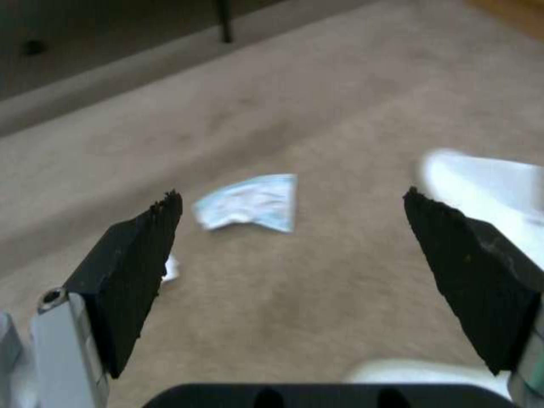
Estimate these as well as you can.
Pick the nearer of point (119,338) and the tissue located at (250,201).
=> point (119,338)
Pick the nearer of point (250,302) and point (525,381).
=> point (525,381)
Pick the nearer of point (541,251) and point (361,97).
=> point (541,251)
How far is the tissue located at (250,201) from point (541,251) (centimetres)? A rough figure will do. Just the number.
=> 38
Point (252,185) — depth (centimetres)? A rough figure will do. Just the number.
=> 46
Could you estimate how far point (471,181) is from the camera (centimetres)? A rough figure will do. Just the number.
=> 40
